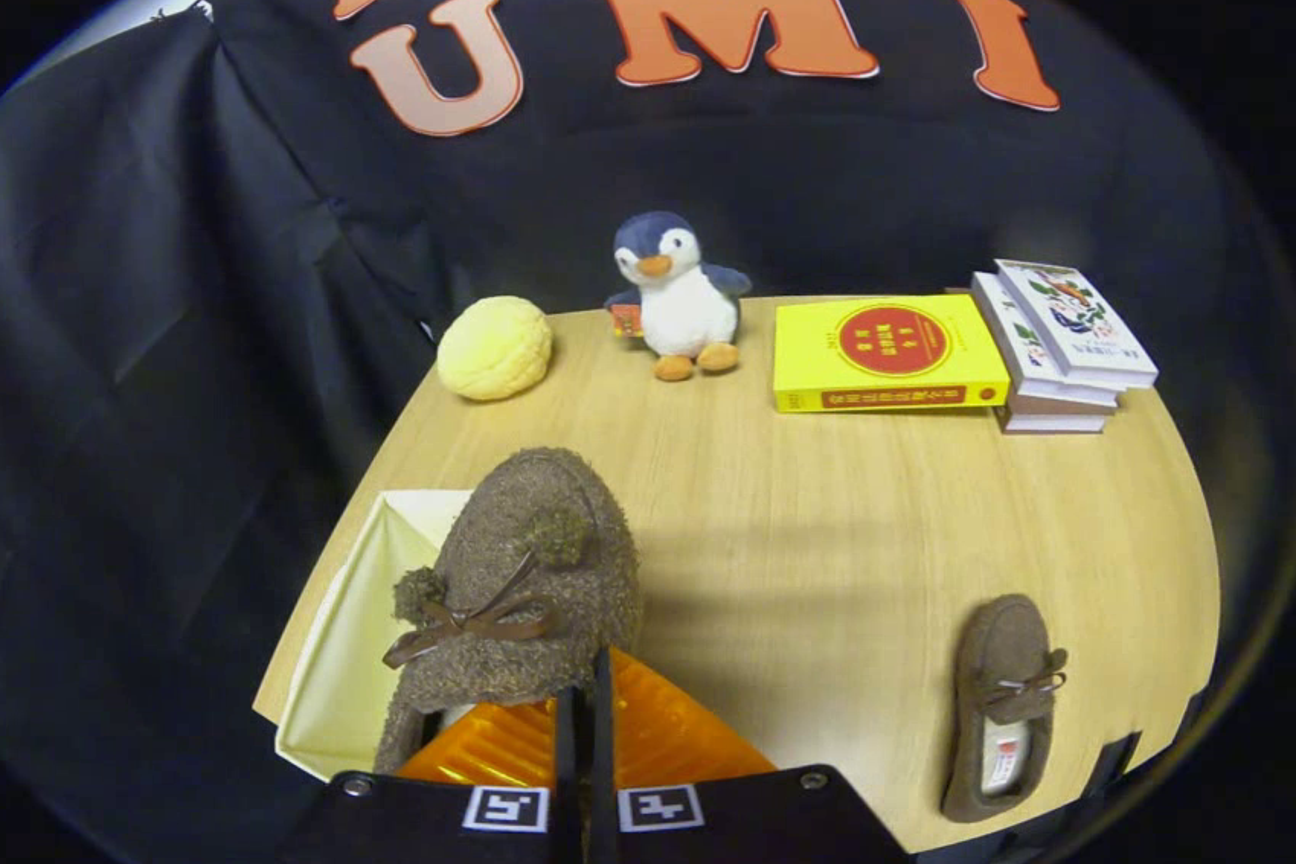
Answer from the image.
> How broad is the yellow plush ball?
~15.5 centimeters.
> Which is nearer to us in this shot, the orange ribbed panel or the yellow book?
The orange ribbed panel.
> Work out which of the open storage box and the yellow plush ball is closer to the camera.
The open storage box.
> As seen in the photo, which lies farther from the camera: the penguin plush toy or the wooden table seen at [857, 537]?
The penguin plush toy.
